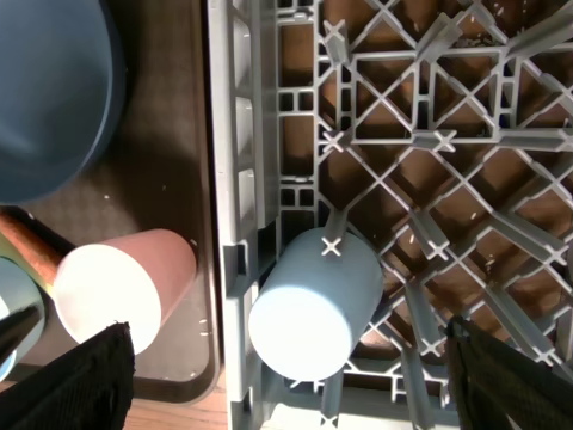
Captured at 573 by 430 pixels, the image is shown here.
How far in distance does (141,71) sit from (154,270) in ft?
0.515

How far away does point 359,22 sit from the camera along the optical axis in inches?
10.02

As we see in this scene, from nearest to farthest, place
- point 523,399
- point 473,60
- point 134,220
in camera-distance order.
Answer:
point 523,399 < point 473,60 < point 134,220

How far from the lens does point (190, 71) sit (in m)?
0.287

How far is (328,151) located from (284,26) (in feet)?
0.297

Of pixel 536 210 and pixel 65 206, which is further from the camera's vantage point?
pixel 65 206

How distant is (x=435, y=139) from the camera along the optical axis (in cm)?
25.1

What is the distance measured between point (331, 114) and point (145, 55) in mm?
150

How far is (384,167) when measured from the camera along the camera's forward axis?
0.893 ft

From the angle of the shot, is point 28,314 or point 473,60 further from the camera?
point 473,60

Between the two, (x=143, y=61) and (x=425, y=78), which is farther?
(x=143, y=61)

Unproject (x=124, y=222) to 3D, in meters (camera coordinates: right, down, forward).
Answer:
(-0.136, 0.007, 0.324)

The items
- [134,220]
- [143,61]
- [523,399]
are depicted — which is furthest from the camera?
[134,220]

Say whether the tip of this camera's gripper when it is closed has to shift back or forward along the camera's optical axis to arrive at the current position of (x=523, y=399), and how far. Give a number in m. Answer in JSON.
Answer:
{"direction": "back", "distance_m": 0.033}

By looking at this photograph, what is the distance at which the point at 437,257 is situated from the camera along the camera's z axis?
0.936ft

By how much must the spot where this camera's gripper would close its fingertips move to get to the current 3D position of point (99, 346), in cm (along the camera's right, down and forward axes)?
(-3.8, -0.6, -1.4)

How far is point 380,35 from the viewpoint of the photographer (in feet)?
0.829

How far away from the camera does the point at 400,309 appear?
0.969ft

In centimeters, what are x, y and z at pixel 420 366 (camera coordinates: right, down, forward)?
(9.7, 11.0, 28.2)

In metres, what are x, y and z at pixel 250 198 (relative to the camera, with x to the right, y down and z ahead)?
(-0.021, -0.009, 0.222)

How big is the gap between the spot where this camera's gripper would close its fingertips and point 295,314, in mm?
107

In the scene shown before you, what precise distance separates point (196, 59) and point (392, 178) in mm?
167

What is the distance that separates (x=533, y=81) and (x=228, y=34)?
19.1 cm

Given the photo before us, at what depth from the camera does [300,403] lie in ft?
1.013

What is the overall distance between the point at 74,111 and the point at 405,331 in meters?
0.315

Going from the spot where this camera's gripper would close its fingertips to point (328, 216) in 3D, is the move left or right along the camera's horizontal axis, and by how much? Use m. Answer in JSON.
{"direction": "right", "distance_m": 0.029}

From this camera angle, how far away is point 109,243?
0.790ft
